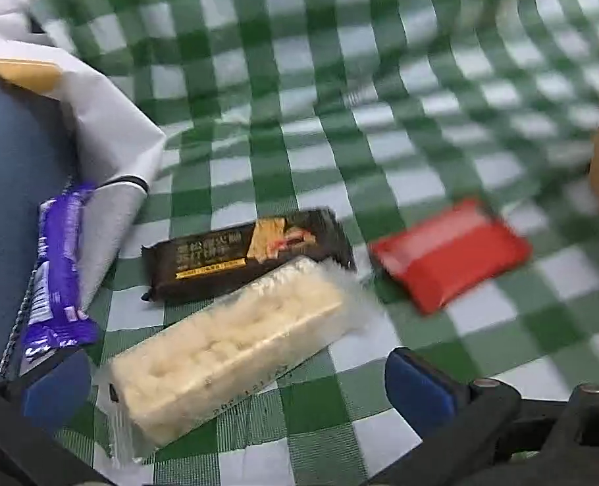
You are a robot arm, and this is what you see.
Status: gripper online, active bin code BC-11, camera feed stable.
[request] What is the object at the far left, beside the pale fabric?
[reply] It is a snack in a shiny purple wrapper.
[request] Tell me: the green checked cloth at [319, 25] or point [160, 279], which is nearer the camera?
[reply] That would be point [160, 279].
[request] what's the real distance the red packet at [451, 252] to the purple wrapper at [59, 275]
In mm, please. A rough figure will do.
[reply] It's about 205 mm.
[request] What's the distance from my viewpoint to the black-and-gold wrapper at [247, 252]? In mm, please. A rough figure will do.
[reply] The depth is 265 mm.
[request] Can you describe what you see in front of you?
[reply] Several wrapped snacks are lying on a green and white checked cloth, with a bag-like item at the left and dark gripper fingers with blue pads at the bottom.
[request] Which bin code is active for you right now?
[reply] BC-11
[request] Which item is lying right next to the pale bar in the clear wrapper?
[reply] A black packet with gold and yellow printing lies right next to it.
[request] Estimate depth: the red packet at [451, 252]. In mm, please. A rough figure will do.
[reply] Approximately 254 mm.
